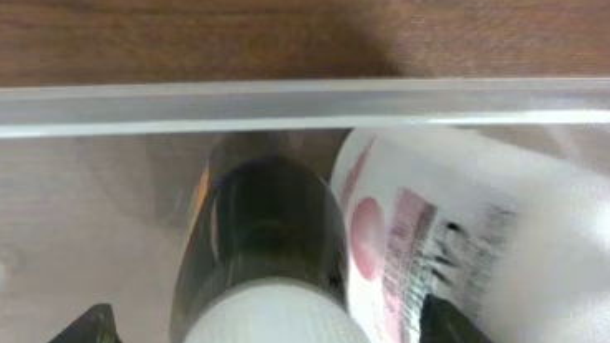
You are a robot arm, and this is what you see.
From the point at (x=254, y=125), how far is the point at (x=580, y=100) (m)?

around 0.110 m

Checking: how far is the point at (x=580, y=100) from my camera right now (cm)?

around 18.9 cm

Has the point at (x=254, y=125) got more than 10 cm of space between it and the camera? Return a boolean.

true

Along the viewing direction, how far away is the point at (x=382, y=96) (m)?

around 0.177 m

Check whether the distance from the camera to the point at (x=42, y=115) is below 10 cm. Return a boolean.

false

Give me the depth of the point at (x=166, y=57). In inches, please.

around 6.5 in

